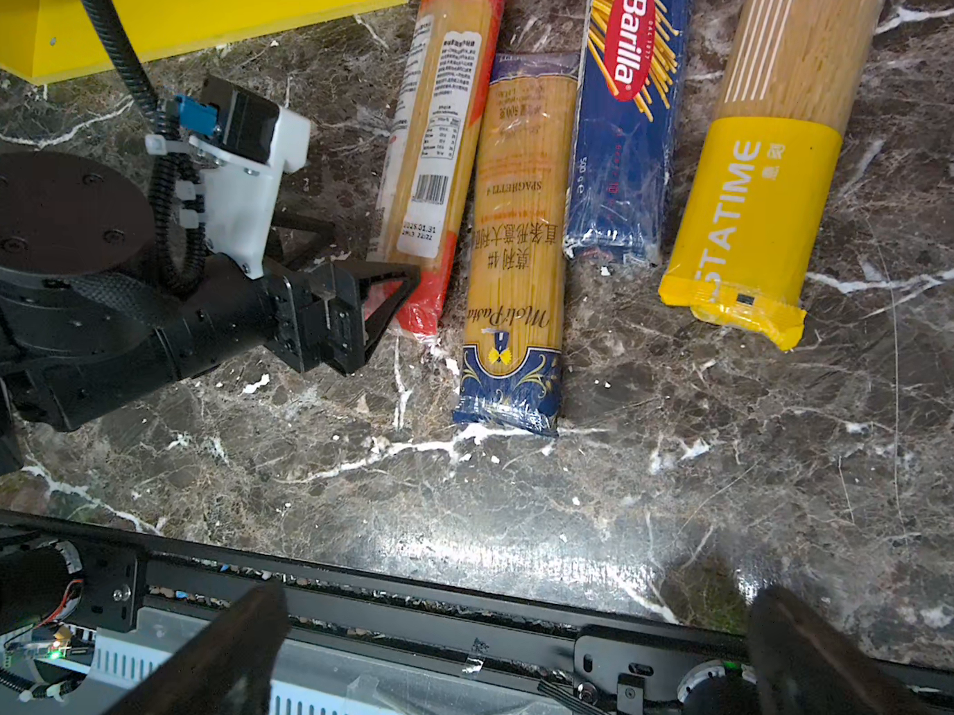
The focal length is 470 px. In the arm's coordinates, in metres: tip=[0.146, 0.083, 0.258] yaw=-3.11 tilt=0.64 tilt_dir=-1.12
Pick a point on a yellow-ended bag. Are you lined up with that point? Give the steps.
Yellow-ended bag: at (763, 187)
Where the gripper would land if lowered straight down: (613, 459)
Error right in the image ≈ 0.101 m
Error up in the image ≈ 0.164 m
Image right, in the arm's axes = (cos(yaw), sin(yaw)) = (cos(-3.11), sin(-3.11)) = (-1.000, -0.032)
Image up, in the arm's axes = (-sin(yaw), cos(yaw)) = (0.032, -1.000)
Move = error right × image right + error up × image up = 0.101 × (-1.000, -0.032) + 0.164 × (0.032, -1.000) = (-0.096, -0.167) m
Goal = tip + move = (0.146, 0.083) + (-0.096, -0.167) = (0.050, -0.084) m
Length of the move = √((-0.096)² + (-0.167)²) = 0.193 m
Lined up (within 0.02 m)? 0.193 ≥ 0.02, so no
